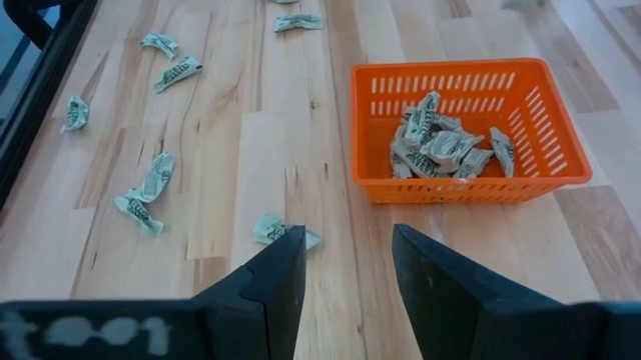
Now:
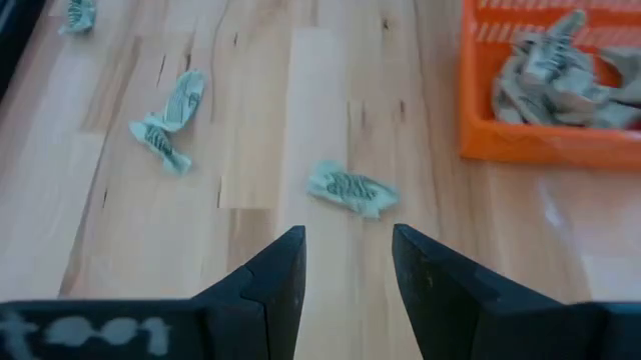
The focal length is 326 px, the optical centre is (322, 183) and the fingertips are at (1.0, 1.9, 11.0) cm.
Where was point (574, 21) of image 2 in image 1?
[432, 100]
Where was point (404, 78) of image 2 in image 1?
[327, 146]
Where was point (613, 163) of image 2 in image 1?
[475, 199]
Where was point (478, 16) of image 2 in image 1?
[372, 97]
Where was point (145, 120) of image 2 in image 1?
[127, 195]
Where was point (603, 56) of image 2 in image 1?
[469, 120]
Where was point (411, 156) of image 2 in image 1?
[333, 206]
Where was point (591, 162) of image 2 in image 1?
[462, 200]
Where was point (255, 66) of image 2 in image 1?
[214, 145]
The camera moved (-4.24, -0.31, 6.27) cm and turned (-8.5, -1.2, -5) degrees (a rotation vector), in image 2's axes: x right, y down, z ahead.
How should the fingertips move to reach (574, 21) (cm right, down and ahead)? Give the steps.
Same point in image 1: (432, 100)
Lens distortion: small
Without the rotation = (432, 100) rotated by (8.5, 1.2, 5) degrees = (455, 56)
Disparity in x = 455 - 574 = -119 px
Pixels from centre = 455 - 322 = 133 px
Depth = (focal length · move right - pixels from centre · move ahead) / disparity = (326 · (-4.24) - 133 · 6.27) / (-119) = (-1382.24 - 833.91) / (-119) = -2216.15 / (-119) = 18.6 cm
Right of the camera ≈ 14.6 cm
Down from the camera ≈ -9.4 cm
From the fingertips = (right, down, depth) - fingertips = (14.6, -9.4, 18.6) - (1.0, 1.9, 11.0) = (13.6, -11.3, 7.6) cm
Between the fingers? no
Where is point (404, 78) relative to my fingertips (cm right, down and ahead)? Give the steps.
Same point in image 1: (327, 146)
Lens distortion: small
Without the rotation = (327, 146) rotated by (8.5, 1.2, 5) degrees = (340, 97)
Disparity in x = 340 - 404 = -64 px
Pixels from centre = 340 - 322 = 18 px
Depth = (focal length · move right - pixels from centre · move ahead) / disparity = (326 · (-4.24) - 18 · 6.27) / (-64) = (-1382.24 - 112.86) / (-64) = -1495.1 / (-64) = 23.4 cm
Right of the camera = (x - centre x) · depth / focal length = (404 - 322) · 23.4 / 326 = 5.9 cm
Down from the camera = (y - centre y) · depth / focal length = (78 - 183) · 23.4 / 326 = -7.5 cm
From the fingertips = (right, down, depth) - fingertips = (5.9, -7.5, 23.4) - (1.0, 1.9, 11.0) = (4.9, -9.4, 12.4) cm
Between the fingers? no
